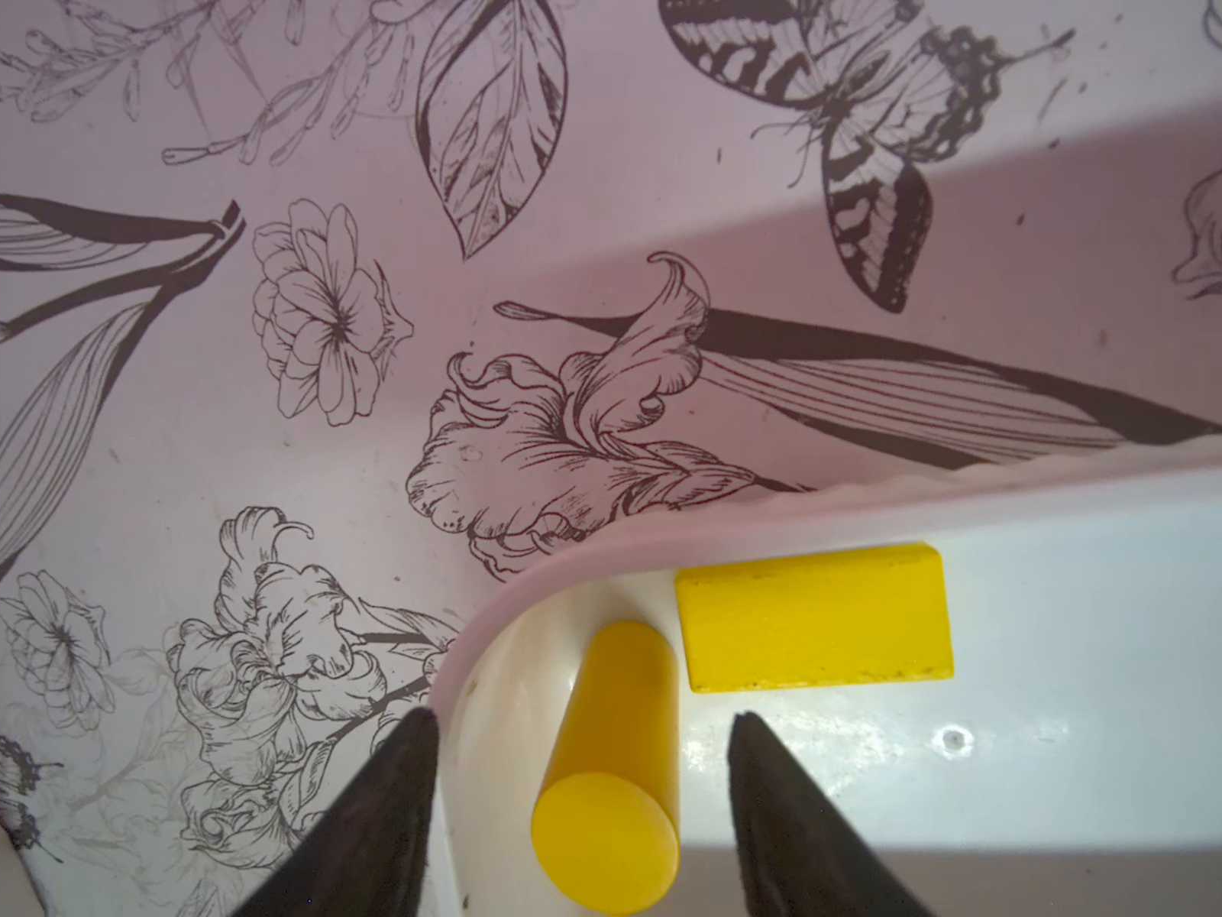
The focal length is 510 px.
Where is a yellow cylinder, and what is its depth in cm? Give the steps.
Location: (604, 823)
Endpoints: (547, 768), (677, 768)
Size in the image = 677 − 547 = 130 px
Real size ≈ 2.8 cm
Distance from the camera = focal length × real size / size in the image = 510 × 2.8 / 130 = 11.0 cm
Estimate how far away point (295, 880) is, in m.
0.060
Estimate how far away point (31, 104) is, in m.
0.174
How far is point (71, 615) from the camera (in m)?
0.203
